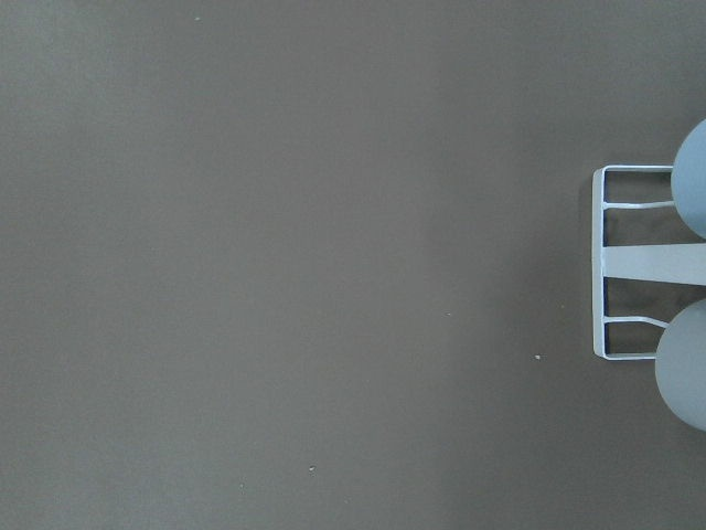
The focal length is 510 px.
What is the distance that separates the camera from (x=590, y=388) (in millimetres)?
360

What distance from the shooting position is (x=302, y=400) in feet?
1.191

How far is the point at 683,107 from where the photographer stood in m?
0.356

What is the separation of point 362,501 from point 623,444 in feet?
0.620

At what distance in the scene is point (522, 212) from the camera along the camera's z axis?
14.12 inches

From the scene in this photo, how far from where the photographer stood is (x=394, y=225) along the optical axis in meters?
0.360

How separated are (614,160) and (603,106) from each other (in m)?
0.038

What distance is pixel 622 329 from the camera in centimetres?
35.9

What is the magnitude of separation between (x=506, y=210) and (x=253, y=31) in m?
0.217

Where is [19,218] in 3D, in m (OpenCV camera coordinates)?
(-0.237, -0.035, 0.363)

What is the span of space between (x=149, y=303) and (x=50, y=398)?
0.325 ft

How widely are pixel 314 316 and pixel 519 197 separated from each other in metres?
0.165

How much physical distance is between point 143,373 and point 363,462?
6.60 inches

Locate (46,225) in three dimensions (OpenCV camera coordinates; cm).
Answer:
(-21.7, -3.0, 36.3)

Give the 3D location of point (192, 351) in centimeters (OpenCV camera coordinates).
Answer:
(-11.4, 5.9, 36.3)

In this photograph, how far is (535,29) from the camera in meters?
0.357

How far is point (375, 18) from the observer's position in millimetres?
358

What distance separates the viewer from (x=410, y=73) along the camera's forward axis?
0.358m
